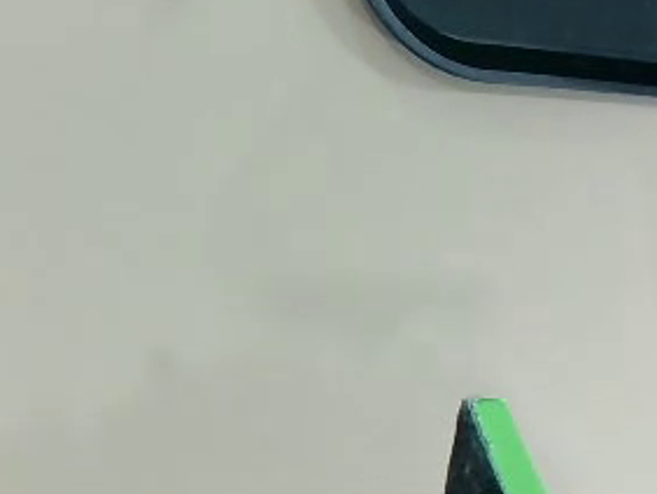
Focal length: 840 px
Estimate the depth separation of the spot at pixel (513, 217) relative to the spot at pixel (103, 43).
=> Compared with the spot at pixel (103, 43), the spot at pixel (513, 217) is farther from the lens by 7.1 cm.
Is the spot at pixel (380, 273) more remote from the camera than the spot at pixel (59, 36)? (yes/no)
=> yes
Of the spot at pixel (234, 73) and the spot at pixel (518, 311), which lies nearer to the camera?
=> Of the spot at pixel (234, 73) and the spot at pixel (518, 311), the one in front from the camera's view is the spot at pixel (234, 73).
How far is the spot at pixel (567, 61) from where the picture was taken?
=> Along the camera's viewing axis, the spot at pixel (567, 61) is 32.9 cm out.
